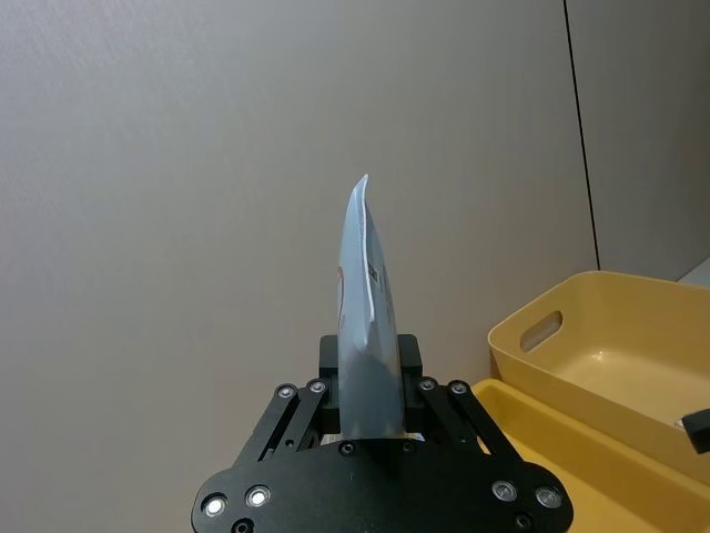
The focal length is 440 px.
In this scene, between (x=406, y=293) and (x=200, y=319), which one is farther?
(x=406, y=293)

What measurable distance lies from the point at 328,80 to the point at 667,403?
496 mm

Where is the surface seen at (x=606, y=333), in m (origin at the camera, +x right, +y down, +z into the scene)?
(0.334, 0.086, 0.574)

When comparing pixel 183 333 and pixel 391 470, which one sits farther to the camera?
pixel 183 333

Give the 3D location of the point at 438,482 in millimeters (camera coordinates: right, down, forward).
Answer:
(25, 62, 125)

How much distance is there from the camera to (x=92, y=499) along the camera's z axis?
0.337 metres

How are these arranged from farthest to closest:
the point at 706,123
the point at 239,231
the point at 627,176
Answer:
the point at 706,123 > the point at 627,176 > the point at 239,231

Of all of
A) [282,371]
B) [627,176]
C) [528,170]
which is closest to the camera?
[282,371]

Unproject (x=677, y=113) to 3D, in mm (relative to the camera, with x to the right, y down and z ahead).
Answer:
(459, -219, 613)

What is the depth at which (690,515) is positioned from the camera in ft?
1.081

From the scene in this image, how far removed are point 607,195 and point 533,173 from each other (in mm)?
148

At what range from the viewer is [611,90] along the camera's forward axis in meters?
0.540

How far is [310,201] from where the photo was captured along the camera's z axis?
380 millimetres

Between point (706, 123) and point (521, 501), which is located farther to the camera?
point (706, 123)

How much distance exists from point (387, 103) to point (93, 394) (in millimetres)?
342

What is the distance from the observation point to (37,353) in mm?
304

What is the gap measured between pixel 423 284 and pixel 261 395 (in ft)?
0.635

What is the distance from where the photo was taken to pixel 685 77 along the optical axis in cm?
60.6

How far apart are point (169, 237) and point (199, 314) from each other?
2.62 inches

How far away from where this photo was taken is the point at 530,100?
18.91 inches

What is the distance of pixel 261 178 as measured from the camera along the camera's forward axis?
35.7 centimetres

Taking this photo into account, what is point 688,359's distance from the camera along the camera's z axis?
496 mm

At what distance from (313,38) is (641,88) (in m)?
0.464
